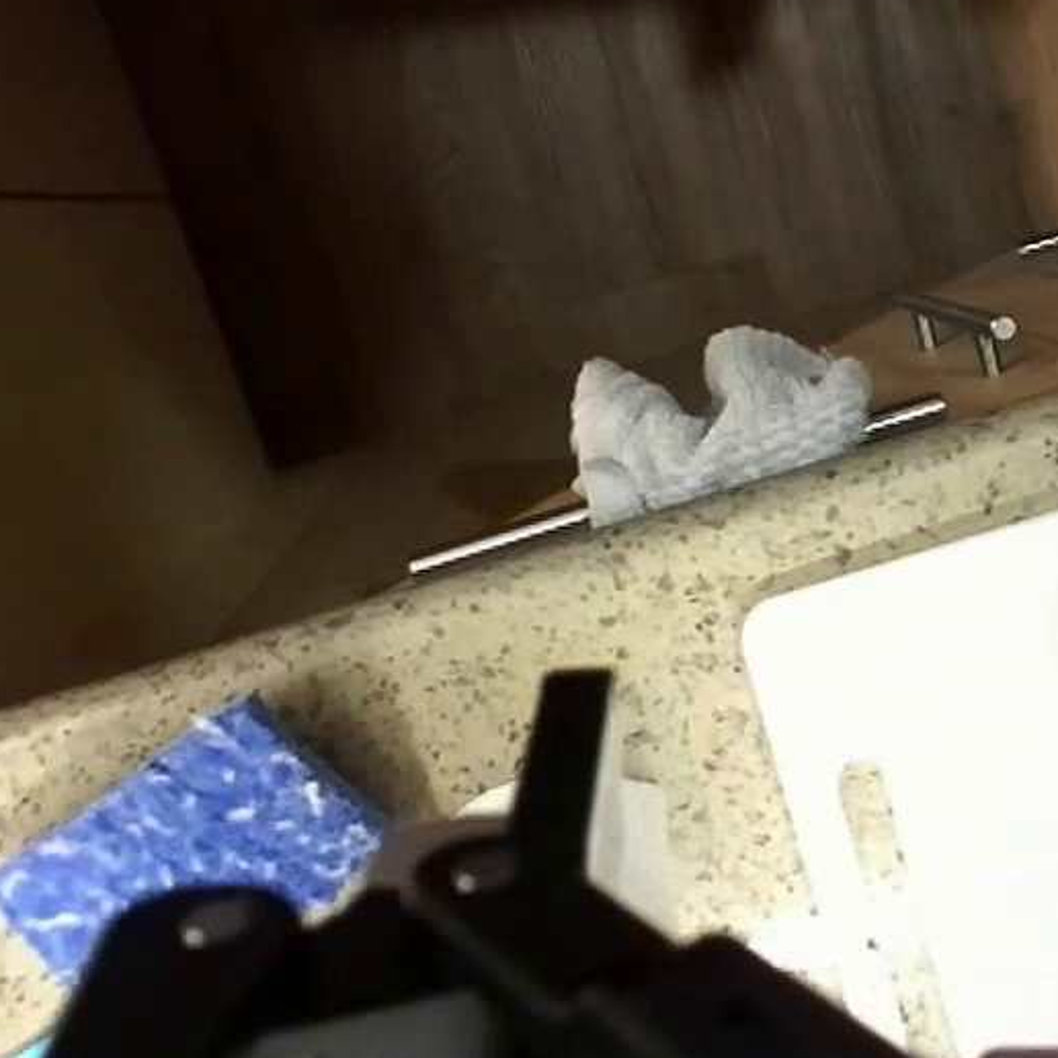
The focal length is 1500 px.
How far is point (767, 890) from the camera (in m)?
0.49
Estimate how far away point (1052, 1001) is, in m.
0.51
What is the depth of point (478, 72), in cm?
119.7
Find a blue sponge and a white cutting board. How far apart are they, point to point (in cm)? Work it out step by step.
Blue sponge: pixel (228, 817), depth ~ 44.1 cm
White cutting board: pixel (995, 669), depth ~ 48.0 cm
Offset across the image ~ 23.5 cm
Depth offset = 48.0 - 44.1 = 3.9 cm
Straight-line distance = sqrt(offset across the image**2 + depth offset**2) = sqrt(23.5**2 + 3.9**2) = 23.8 cm
